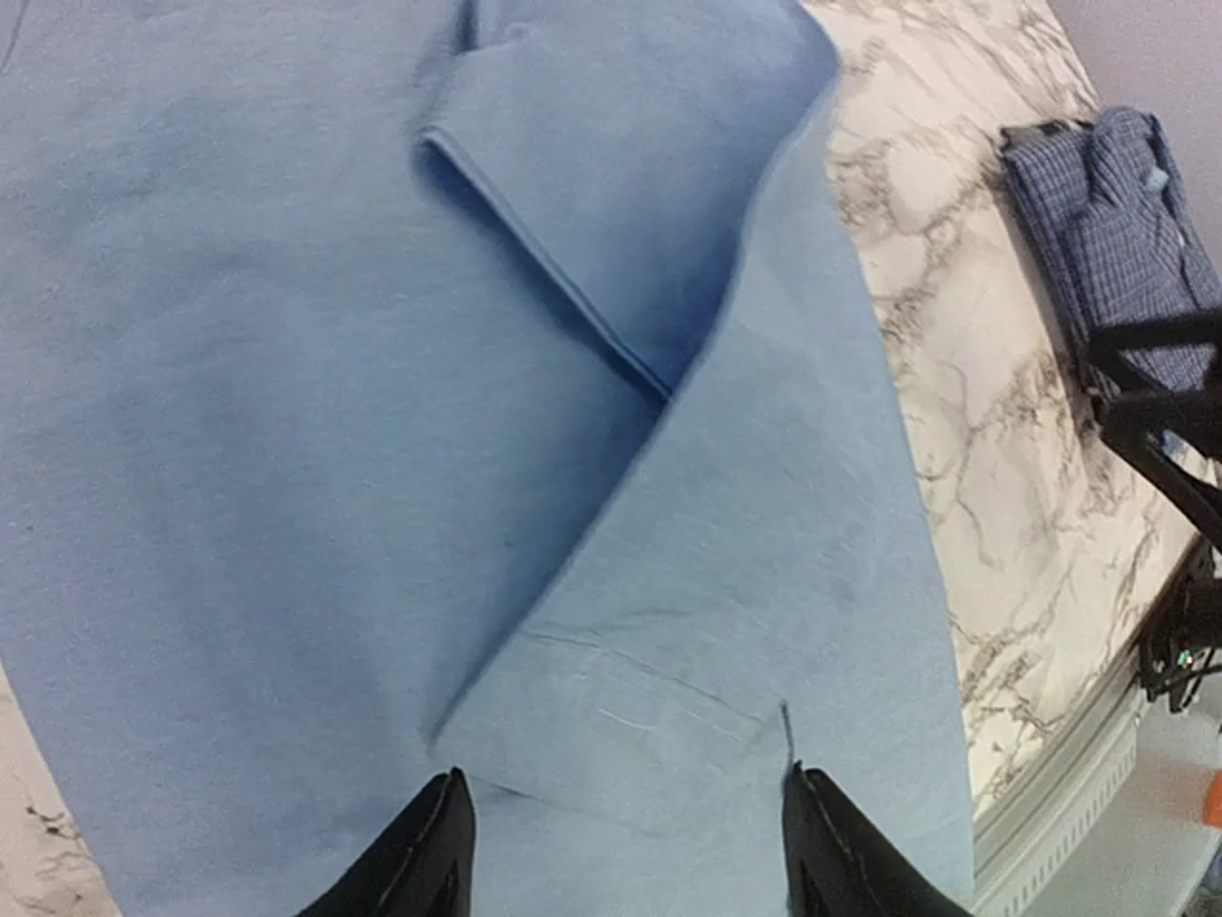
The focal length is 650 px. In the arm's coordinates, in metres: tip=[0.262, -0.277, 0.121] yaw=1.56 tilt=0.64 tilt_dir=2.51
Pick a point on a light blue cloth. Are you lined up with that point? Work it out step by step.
Light blue cloth: at (451, 425)
Going straight down, the gripper lands at: (492, 667)
Error right in the image ≈ -0.012 m
Error up in the image ≈ 0.076 m
Image right, in the arm's axes = (cos(yaw), sin(yaw)) = (cos(1.56), sin(1.56)) = (0.011, 1.000)
Image up, in the arm's axes = (-sin(yaw), cos(yaw)) = (-1.000, 0.011)
Move = error right × image right + error up × image up = -0.012 × (0.011, 1.000) + 0.076 × (-1.000, 0.011) = (-0.076, -0.011) m
New position = tip + move = (0.262, -0.277) + (-0.076, -0.011) = (0.186, -0.288) m
Distance to move = √((-0.076)² + (-0.011)²) = 0.077 m
Lined up (within 0.02 m)? 0.077 ≥ 0.02, so no
